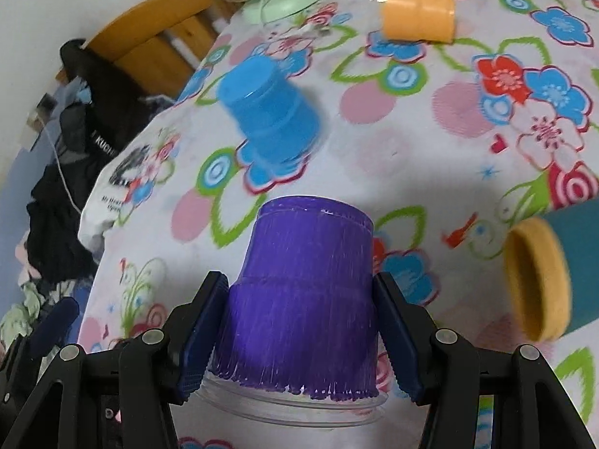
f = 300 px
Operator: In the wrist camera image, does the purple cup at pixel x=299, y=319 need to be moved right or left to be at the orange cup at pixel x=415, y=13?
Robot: right
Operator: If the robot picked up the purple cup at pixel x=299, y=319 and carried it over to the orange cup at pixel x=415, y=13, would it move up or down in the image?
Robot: up
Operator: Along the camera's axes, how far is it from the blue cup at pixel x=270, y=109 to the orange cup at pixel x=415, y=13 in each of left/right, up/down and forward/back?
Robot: right 13.0 centimeters, up 10.8 centimeters, forward 1.0 centimeters
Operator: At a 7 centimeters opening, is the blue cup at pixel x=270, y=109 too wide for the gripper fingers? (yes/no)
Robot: no
